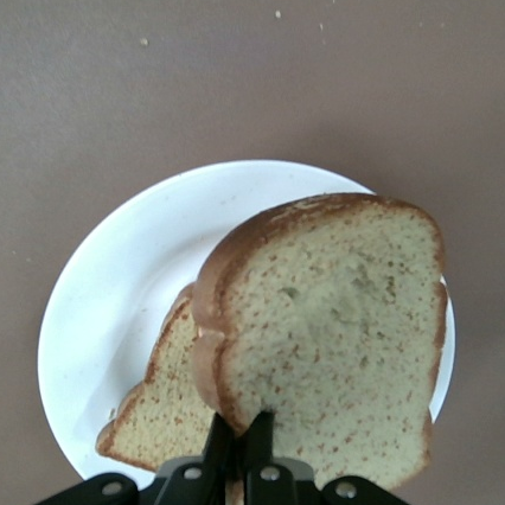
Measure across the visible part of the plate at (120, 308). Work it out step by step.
True size ≈ 18.2 cm
Edges: (57, 439), (269, 160)
Size in pixels = √((269 - 57)² + (439 - 160)²) = 350 px
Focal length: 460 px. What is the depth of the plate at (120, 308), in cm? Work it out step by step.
Depth = focal length × true size / size in pixels = 460 × 18.2 / 350 = 23.9 cm
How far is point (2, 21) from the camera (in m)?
0.213
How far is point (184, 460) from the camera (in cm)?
12.5
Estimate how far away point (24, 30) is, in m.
0.215
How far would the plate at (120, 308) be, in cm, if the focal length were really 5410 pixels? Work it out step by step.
Depth = focal length × true size / size in pixels = 5410 × 18.2 / 350 = 281.3 cm
